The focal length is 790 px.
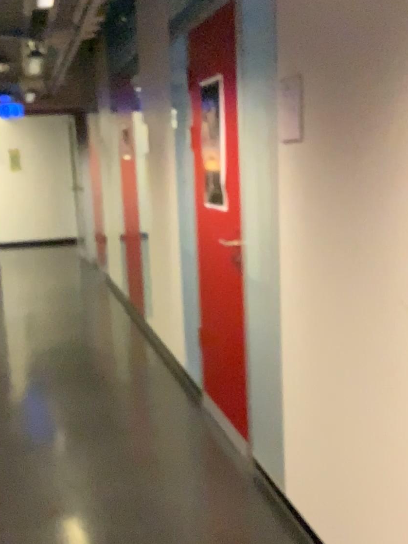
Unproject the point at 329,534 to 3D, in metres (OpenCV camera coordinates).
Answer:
(0.43, 0.90, 2.69)

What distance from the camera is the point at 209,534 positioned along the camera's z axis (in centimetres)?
306

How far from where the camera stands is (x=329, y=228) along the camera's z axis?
2.55 m

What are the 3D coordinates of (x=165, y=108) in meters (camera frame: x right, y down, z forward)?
(-0.23, -0.98, 4.75)

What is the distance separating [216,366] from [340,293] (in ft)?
5.33

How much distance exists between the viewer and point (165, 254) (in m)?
4.84

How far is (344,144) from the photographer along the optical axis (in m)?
2.38

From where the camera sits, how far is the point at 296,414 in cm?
296

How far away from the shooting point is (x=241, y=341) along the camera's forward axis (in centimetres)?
371

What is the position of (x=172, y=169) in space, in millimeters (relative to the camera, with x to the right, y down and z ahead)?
(-183, -594, 4631)

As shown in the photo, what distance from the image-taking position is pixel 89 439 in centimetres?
413

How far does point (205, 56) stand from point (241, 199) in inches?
38.4

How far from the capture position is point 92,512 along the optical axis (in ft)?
10.8

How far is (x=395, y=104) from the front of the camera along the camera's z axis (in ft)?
6.68
